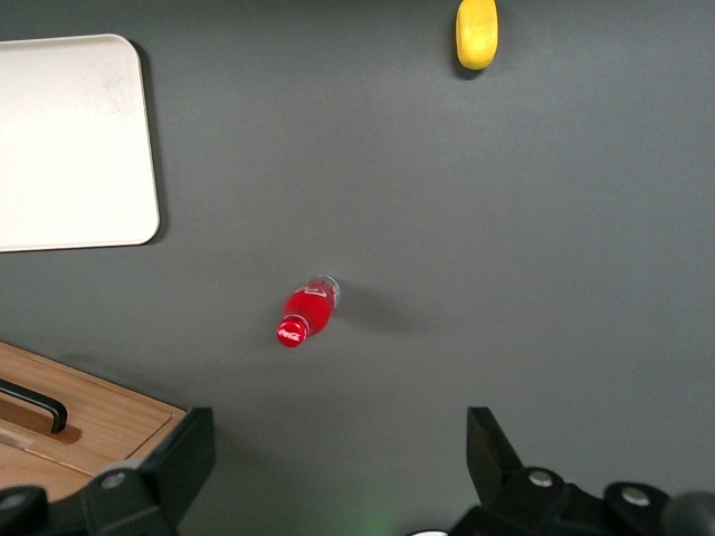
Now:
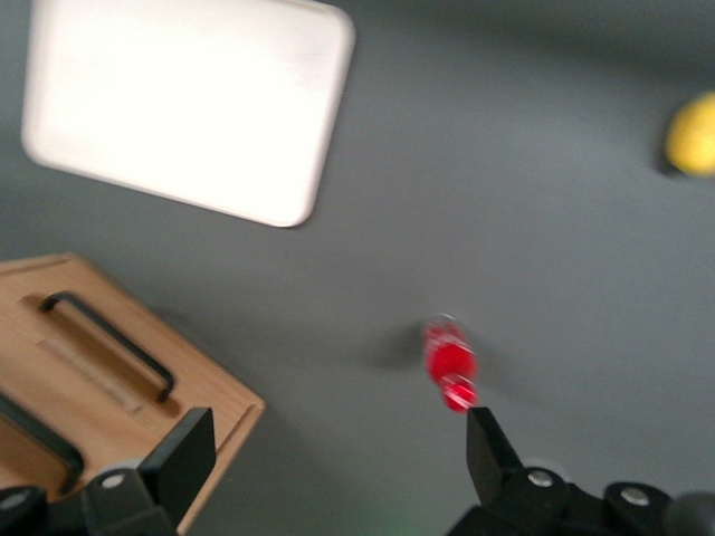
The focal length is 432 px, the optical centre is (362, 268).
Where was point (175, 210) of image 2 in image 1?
[47, 260]
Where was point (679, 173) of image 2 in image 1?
[473, 72]
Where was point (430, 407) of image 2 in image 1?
[338, 366]
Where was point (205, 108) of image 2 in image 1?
[40, 161]
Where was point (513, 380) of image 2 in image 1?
[404, 315]
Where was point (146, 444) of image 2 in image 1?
[33, 472]
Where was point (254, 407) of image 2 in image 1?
[172, 418]
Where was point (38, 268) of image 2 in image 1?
out of view
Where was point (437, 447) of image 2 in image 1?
[360, 403]
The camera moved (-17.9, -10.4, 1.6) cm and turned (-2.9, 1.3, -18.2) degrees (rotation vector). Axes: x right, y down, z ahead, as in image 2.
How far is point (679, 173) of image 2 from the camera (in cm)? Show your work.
Same point in image 1: (473, 72)
Lens distortion: small
Without the rotation = (473, 72) rotated by (2.9, -1.3, 18.2) degrees = (525, 91)
Shift in x = 525 - 679 = -154 px
Pixels from centre = 525 - 362 = 163 px
Depth = (focal length * move right - pixels from centre * move ahead) / shift = (432 * (-17.9) - 163 * 1.6) / (-154) = (-7732.8 - 260.8) / (-154) = -7993.6 / (-154) = 51.9 cm
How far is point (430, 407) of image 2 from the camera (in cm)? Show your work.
Same point in image 1: (338, 366)
Lens distortion: small
Without the rotation = (338, 366) rotated by (2.9, -1.3, 18.2) degrees = (303, 330)
Shift in x = 303 - 430 = -127 px
Pixels from centre = 303 - 362 = -59 px
Depth = (focal length * move right - pixels from centre * move ahead) / shift = (432 * (-17.9) - (-59) * 1.6) / (-127) = (-7732.8 - (-94.4)) / (-127) = -7638.4 / (-127) = 60.1 cm
